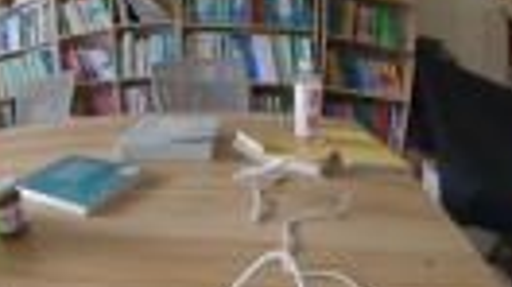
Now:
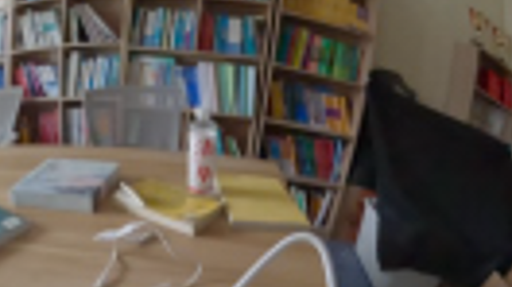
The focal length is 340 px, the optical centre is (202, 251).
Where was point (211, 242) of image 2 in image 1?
[335, 181]
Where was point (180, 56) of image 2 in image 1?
[234, 30]
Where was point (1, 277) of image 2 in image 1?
[139, 218]
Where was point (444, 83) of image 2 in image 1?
[480, 49]
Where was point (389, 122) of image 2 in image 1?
[439, 86]
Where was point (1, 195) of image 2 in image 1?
[103, 152]
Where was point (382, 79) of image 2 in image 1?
[426, 46]
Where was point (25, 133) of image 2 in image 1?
[81, 117]
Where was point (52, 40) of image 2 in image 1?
[101, 23]
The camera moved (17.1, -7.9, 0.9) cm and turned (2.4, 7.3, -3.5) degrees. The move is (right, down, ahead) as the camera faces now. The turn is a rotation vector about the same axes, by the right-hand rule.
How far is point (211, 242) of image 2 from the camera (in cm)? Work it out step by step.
Match in image 1: (335, 181)
Lens distortion: too large to triangulate
Depth ~ 63.8 cm
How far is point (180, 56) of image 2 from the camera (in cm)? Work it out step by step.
Match in image 1: (234, 30)
Lens distortion: too large to triangulate
Depth ~ 172.1 cm
